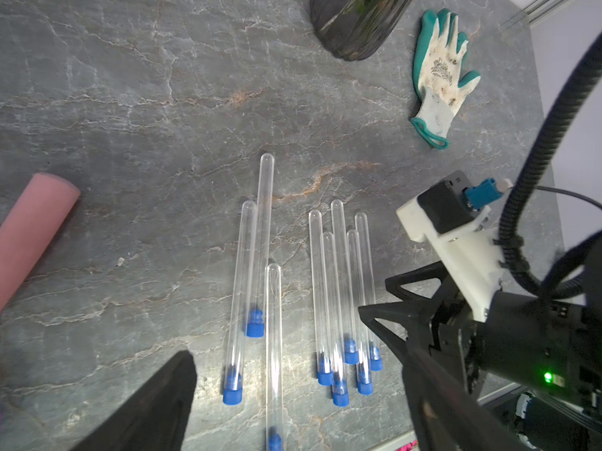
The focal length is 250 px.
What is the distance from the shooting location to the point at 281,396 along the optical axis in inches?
9.21

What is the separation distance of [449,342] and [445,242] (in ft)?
0.204

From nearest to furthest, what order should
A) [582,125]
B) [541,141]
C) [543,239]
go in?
[541,141]
[543,239]
[582,125]

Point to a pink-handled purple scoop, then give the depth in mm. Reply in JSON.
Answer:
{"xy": [8, 258], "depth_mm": 146}

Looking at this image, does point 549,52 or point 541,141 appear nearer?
point 541,141

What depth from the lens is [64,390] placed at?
16.7 cm

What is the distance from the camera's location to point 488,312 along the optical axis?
0.173 metres

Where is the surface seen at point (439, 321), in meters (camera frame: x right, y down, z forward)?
(0.094, 0.061, 0.177)

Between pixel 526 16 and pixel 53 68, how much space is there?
890 mm

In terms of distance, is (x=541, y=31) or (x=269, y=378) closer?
(x=269, y=378)

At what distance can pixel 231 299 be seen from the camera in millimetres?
223

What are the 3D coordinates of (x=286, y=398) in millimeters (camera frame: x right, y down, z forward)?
(-13, 150, 236)

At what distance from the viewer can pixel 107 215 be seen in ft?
0.617

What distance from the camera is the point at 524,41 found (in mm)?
574

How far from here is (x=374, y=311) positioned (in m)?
0.220

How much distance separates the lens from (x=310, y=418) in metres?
0.244

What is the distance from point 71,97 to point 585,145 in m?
0.841

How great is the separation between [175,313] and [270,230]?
105mm
